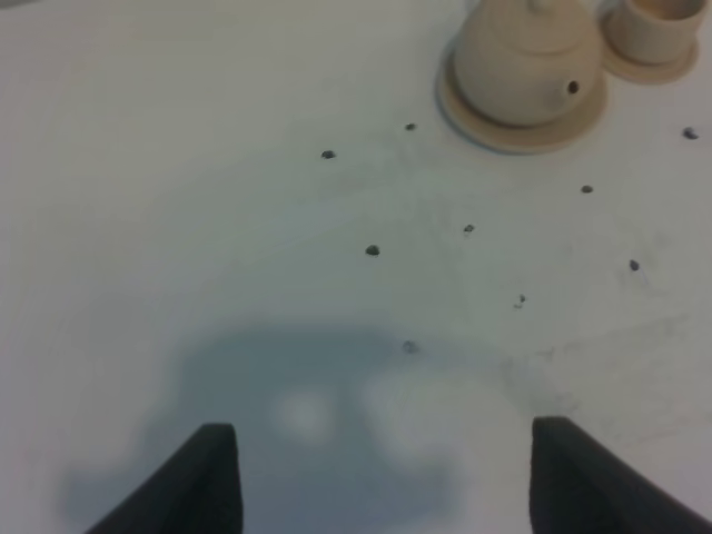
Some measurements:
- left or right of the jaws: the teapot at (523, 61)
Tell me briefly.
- Right, judging by the image.
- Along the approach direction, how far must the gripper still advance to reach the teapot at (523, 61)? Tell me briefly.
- Still 294mm.
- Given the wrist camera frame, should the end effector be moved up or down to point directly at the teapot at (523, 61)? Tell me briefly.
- Shift up, then it points at the teapot at (523, 61).
